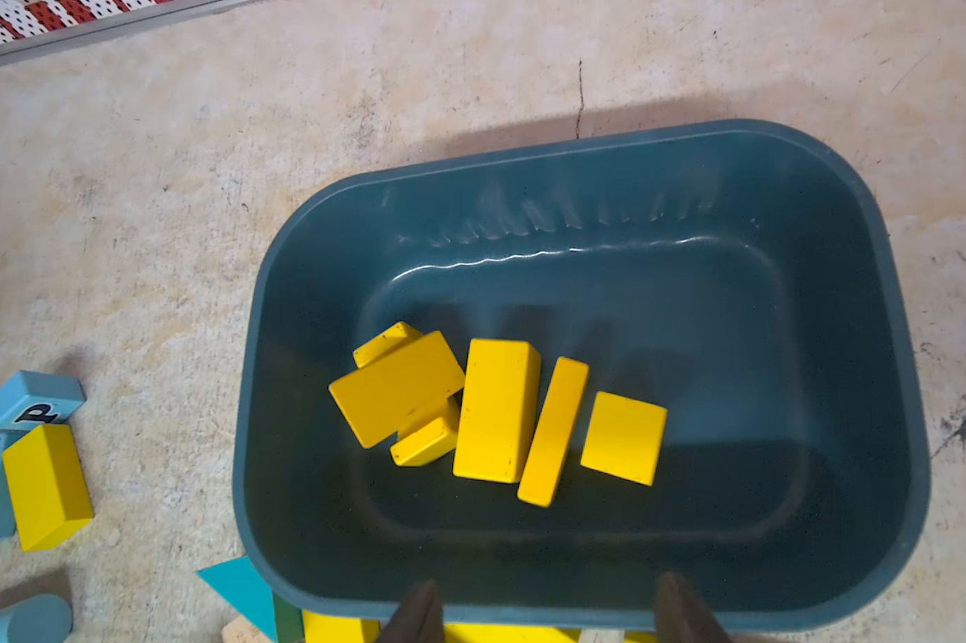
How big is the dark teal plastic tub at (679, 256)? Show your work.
True size: about 24.5 cm
Edges: (243, 376), (915, 376)
Size in the image = 915 - 243 = 672 px
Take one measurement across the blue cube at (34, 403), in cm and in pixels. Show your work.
True size: about 3.1 cm
Edges: (34, 372), (34, 427)
Size in the image = 427 - 372 = 55 px
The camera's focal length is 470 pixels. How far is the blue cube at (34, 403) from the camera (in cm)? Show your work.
Depth = focal length * true size / size in the image = 470 * 3.1 / 55 = 26.5 cm
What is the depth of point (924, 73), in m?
0.235
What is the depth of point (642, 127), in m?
0.258
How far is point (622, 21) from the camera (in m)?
0.275
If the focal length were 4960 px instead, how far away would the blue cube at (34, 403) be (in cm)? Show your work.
Depth = focal length * true size / size in the image = 4960 * 3.1 / 55 = 279.6 cm
